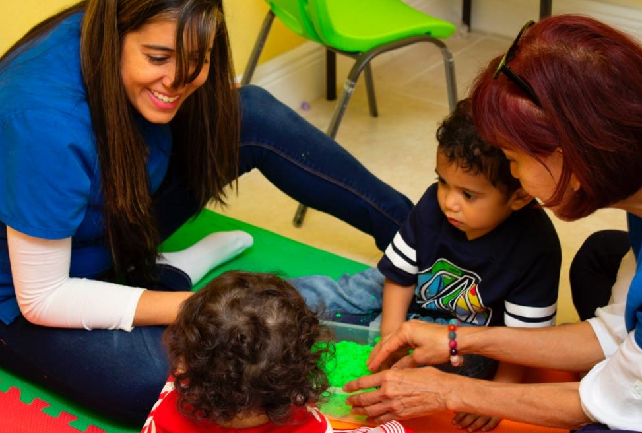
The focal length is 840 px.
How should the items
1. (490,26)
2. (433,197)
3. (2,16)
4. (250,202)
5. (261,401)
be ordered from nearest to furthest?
(261,401) < (433,197) < (2,16) < (250,202) < (490,26)

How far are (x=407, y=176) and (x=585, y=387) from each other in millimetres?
1353

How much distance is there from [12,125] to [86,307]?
1.20 ft

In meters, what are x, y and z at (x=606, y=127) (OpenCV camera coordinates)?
(0.41, -0.13, 1.20)

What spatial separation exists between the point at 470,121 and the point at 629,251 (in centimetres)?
41

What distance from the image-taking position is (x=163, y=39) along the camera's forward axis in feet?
4.52

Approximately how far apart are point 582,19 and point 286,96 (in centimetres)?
170

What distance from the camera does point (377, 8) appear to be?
2429 mm

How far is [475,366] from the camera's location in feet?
5.46

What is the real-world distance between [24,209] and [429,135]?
169 centimetres

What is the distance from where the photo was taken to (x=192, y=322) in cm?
112

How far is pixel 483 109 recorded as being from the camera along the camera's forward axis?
4.29ft

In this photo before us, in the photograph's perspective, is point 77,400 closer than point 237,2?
Yes

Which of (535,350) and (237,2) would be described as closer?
(535,350)

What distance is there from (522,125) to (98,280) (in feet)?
2.74

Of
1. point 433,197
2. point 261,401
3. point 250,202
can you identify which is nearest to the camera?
point 261,401

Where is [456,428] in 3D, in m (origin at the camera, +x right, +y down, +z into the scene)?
(0.25, 0.39, 1.56)

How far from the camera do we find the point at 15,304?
157 cm

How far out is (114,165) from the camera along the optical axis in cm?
146

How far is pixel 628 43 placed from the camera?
1233 millimetres

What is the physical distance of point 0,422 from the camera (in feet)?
5.15

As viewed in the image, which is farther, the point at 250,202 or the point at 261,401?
the point at 250,202

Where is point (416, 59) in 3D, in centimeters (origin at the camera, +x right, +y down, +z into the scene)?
(38, -62, 332)
